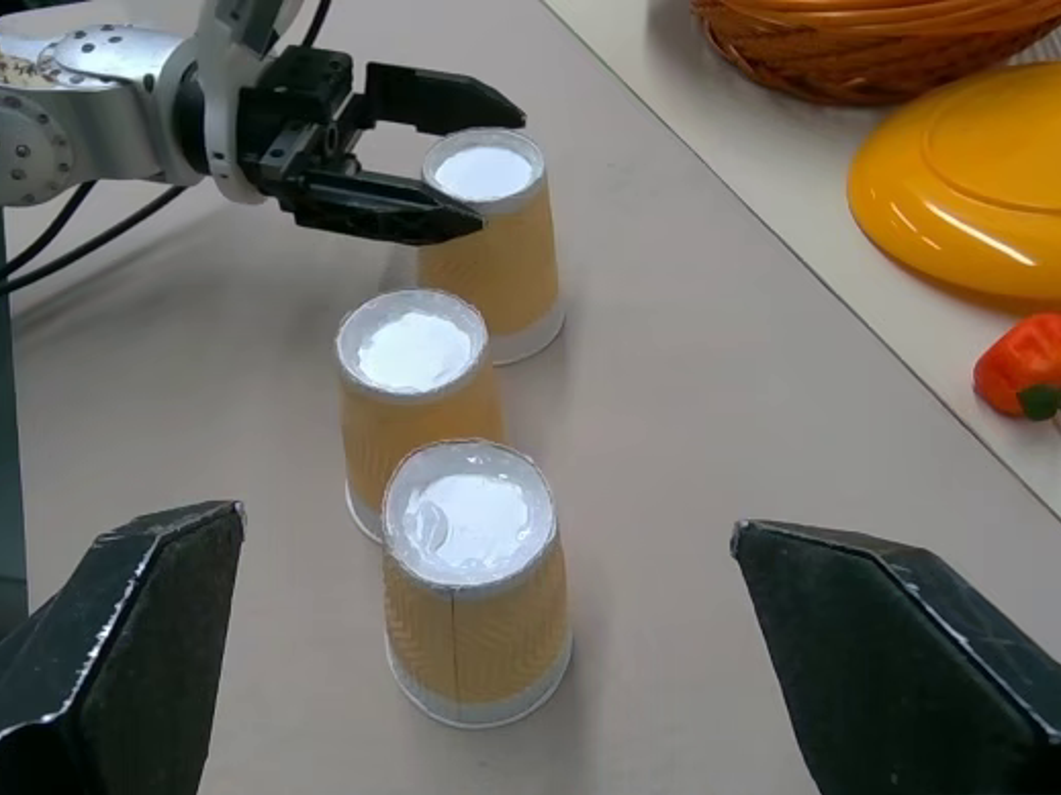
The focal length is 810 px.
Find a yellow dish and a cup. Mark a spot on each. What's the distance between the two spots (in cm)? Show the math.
Yellow dish: pixel (972, 184), depth ≈ 38.2 cm
Cup: pixel (477, 632), depth ≈ 23.8 cm
Gap across the image ≈ 30.9 cm
Depth gap = 38.2 − 23.8 = 14.4 cm
Total distance = √(gap across the image² + depth gap²) = √(30.9² + 14.4²) = 34.1 cm
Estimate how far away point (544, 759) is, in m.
0.27
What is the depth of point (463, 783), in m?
0.27
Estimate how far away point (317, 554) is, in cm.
32.4
